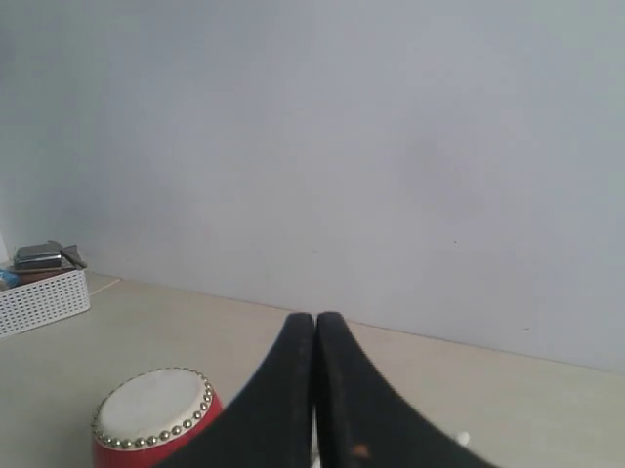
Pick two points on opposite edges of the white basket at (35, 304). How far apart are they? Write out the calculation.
True size ≈ 8.7 cm
Opposite edges: (35, 281), (47, 323)
Size in the image = √((47 − 35)² + (323 − 281)²) = 44 px
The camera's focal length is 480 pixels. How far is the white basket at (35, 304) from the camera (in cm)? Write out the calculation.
Distance from the camera = focal length × true size ÷ size in the image = 480 × 8.7 ÷ 44 = 94.9 cm
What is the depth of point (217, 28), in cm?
71.6
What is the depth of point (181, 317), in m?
0.890
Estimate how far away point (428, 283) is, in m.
0.706
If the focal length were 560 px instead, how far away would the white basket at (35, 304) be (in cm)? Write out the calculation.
Distance from the camera = focal length × true size ÷ size in the image = 560 × 8.7 ÷ 44 = 110.7 cm
